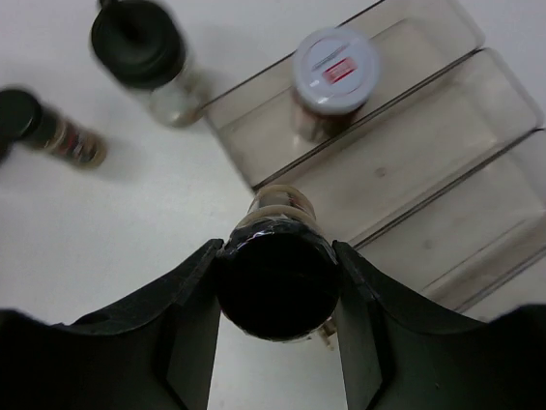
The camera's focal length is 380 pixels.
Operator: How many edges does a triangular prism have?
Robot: A triangular prism has nine edges.
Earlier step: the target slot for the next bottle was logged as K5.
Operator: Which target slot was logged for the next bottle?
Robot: Slot K5
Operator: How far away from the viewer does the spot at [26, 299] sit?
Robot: Around 34.5 centimetres.
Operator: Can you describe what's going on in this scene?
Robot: A dark two-fingered gripper is holding a bottle with a black top above a pale surface. A clear tray with several long compartments sits on the right, and one compartment has a jar in it. Two more dark-topped containers are on the left side of the view.
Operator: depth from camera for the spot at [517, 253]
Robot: Around 33.2 centimetres.
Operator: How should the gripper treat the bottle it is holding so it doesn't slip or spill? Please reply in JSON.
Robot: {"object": "held bottle", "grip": "firm and even on both sides", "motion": "slow and steady", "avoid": "sudden tilting or squeezing too hard"}
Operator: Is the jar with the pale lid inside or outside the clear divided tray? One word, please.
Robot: Inside
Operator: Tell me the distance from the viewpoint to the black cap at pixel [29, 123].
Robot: Around 25.7 centimetres.
